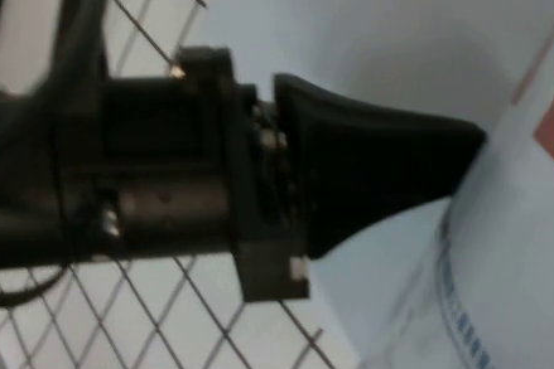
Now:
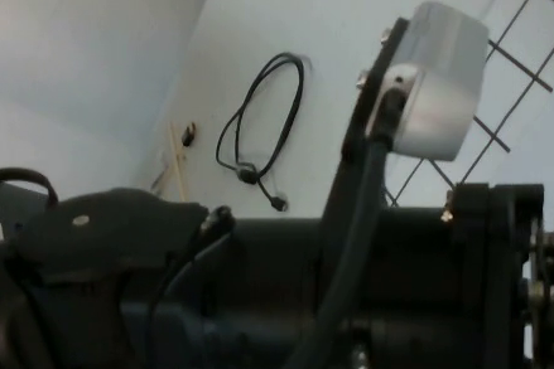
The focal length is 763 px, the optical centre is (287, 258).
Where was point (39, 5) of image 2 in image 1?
out of view
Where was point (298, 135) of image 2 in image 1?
[10, 16]
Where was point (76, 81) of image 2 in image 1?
out of view
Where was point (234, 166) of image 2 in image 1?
out of view
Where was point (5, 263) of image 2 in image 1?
moved
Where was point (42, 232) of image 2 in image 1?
moved
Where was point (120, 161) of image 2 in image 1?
out of view
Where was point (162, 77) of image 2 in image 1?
out of view
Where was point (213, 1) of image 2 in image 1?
out of view
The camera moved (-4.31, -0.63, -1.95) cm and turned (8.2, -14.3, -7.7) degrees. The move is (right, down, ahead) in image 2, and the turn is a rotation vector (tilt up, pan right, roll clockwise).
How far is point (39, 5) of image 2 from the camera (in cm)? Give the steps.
Same point in image 1: out of view, so can't triangulate
Depth: about 94.6 cm
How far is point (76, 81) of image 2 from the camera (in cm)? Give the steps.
Same point in image 1: out of view, so can't triangulate
Depth: about 101.7 cm
